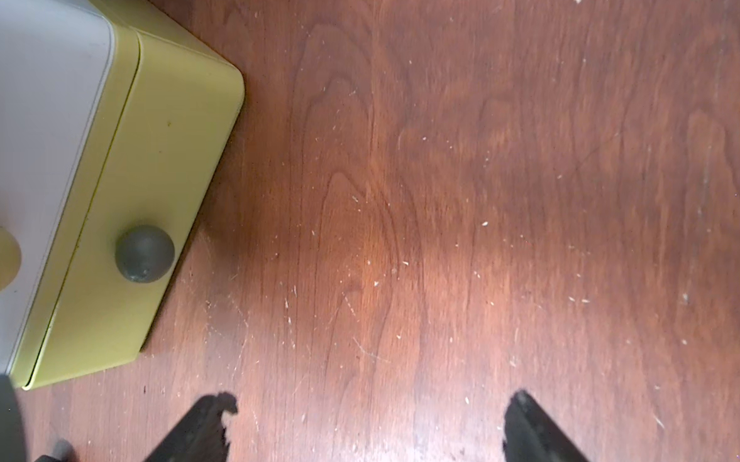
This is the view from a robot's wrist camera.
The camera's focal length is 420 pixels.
(1) Let me know the depth of the grey drawer at (0,103).
Solution: 155 millimetres
(2) Which has more distance from the camera: pixel (28,26) or pixel (252,385)?
Solution: pixel (252,385)
(3) If you stretched a string from pixel (65,200) straight to the grey drawer at (0,103), how long would it be?
Solution: 48 millimetres
(4) Estimate the depth separation of pixel (430,408) relative to pixel (591,64).
Solution: 36 millimetres
(5) Is pixel (715,382) farther from the camera than pixel (188,80), or is it the other way around?
Solution: pixel (188,80)
(6) What's the camera's distance to pixel (65,200)?
Solution: 191 millimetres
(7) Measure how far pixel (188,80) and pixel (715,382) are from each other.
Solution: 231 millimetres
(8) How long would a straight line from pixel (430,408) to pixel (591,64) be?
Solution: 134 millimetres
